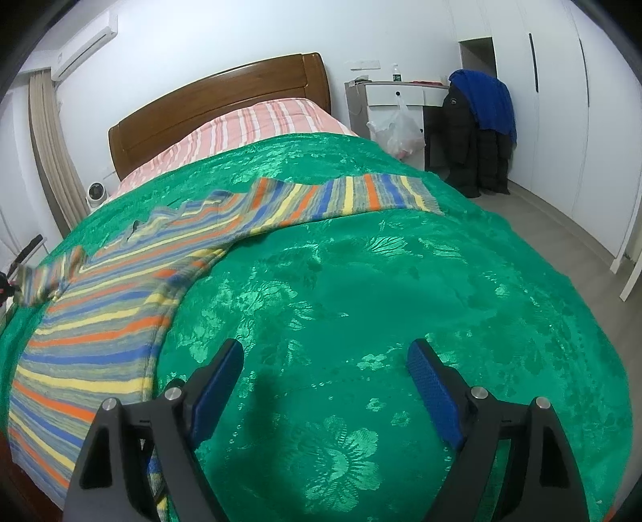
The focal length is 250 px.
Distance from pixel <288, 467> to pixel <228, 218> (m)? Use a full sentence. The distance from pixel <228, 218> to pixel <288, 467> is 0.317 meters.
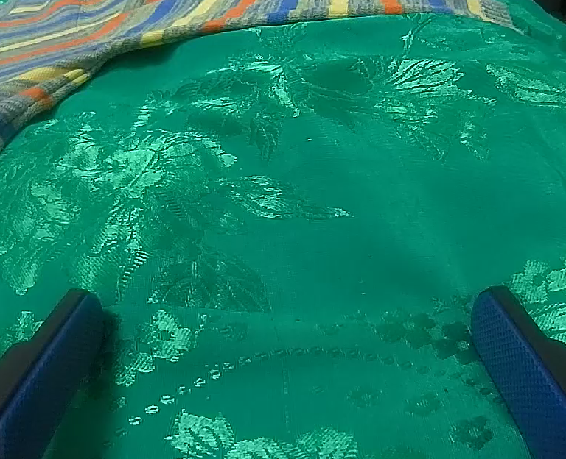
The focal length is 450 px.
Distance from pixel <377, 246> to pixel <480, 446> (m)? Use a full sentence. The distance from pixel <480, 446> to pixel <377, 246> is 0.063 meters.
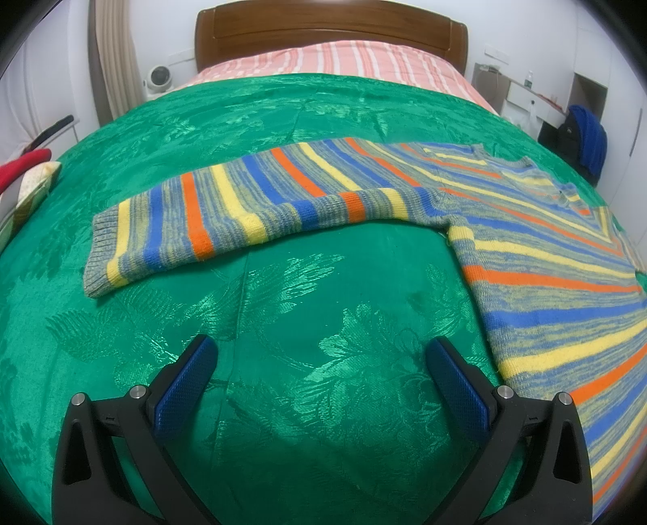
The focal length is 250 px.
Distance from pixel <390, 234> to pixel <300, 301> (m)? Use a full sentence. The distance from pixel <300, 301> to pixel <390, 234> is 0.068 meters.
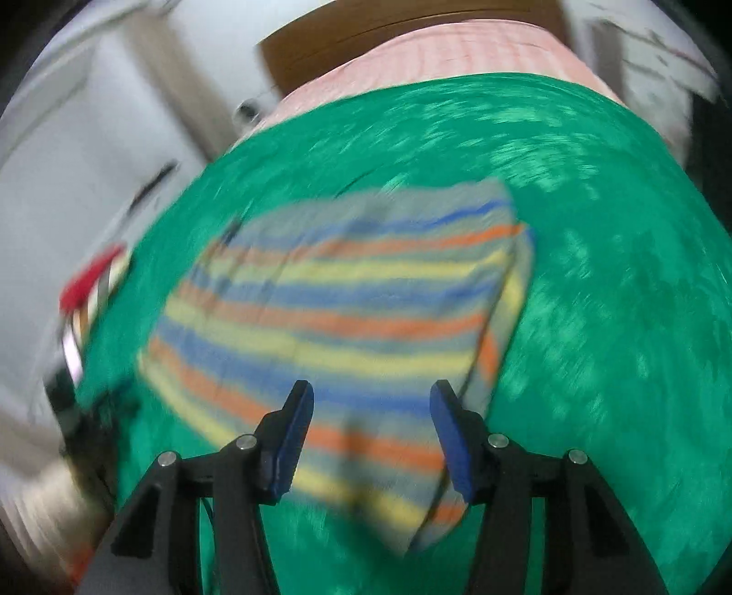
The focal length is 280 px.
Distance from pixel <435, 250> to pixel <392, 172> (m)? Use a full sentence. The distance from pixel <392, 172> to pixel <435, 250> is 0.168 meters.
